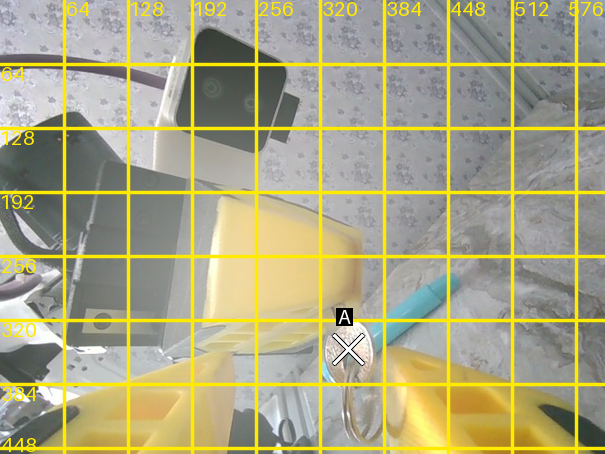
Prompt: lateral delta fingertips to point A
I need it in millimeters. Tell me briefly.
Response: About 9 millimetres to the right, I think.

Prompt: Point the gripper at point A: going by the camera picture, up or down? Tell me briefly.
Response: That's a move up.

